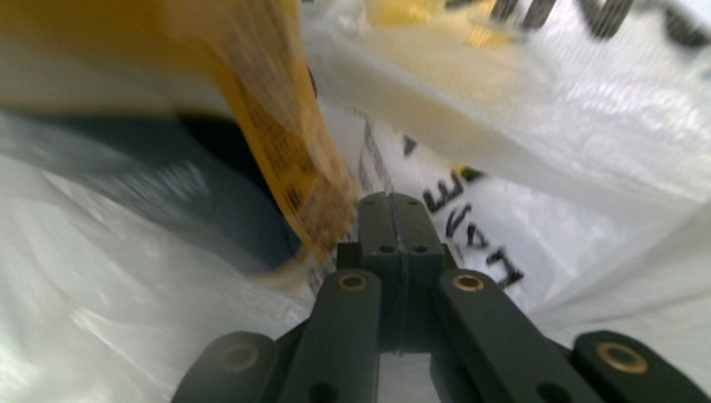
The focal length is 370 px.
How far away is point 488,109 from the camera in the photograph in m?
0.133

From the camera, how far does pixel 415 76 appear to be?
14.1 cm

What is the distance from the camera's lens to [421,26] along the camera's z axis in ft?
0.504

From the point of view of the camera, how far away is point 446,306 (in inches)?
2.63

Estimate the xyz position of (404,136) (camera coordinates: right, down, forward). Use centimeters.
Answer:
(2.1, -2.7, 15.1)

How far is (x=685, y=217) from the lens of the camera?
0.396 ft

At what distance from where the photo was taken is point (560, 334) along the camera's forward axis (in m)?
0.135

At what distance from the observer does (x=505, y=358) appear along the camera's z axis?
0.173 ft

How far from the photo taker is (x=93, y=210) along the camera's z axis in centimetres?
15.1

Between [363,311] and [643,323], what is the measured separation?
128 millimetres

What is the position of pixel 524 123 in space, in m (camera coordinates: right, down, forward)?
(0.062, -0.028, 0.132)

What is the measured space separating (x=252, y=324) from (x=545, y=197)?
5.13 inches

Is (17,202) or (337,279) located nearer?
(337,279)

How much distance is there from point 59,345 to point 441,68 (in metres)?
0.200

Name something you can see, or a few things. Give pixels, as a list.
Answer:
- bottle (277, 143)

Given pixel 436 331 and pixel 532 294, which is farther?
pixel 532 294

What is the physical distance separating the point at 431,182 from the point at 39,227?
0.161 meters
